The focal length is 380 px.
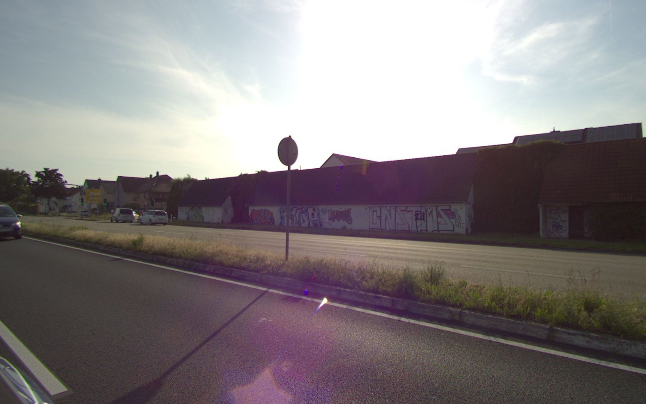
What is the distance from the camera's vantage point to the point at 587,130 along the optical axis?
136 feet

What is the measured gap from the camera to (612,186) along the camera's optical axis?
2273 centimetres

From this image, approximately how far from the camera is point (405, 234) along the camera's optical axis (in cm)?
2725

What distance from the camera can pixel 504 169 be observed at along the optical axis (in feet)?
95.0

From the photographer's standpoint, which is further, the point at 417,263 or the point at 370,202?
the point at 370,202

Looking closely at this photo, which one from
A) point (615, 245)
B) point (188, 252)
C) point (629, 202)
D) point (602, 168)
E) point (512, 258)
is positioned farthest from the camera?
point (602, 168)

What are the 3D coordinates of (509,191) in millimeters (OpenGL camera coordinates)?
(14210, 810, -28549)

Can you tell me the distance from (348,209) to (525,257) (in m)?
23.3

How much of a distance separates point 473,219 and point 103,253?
84.8ft

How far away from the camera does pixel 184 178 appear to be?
62.9 m

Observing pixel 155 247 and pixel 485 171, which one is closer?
pixel 155 247

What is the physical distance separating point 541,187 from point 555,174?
5.56ft

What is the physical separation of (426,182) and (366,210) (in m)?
6.00

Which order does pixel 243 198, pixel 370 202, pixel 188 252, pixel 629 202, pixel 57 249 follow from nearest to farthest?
1. pixel 188 252
2. pixel 57 249
3. pixel 629 202
4. pixel 370 202
5. pixel 243 198

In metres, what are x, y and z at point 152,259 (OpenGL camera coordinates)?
(-4.71, -1.55, -10.49)

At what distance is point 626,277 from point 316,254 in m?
7.98

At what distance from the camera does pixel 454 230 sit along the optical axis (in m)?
29.0

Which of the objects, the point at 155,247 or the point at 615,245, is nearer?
the point at 155,247

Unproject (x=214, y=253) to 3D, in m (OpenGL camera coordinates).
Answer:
(-2.65, -1.22, -9.27)

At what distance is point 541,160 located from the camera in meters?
27.0

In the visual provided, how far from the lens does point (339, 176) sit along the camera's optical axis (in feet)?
130

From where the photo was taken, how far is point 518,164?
28348 millimetres

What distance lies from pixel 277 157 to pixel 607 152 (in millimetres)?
25747
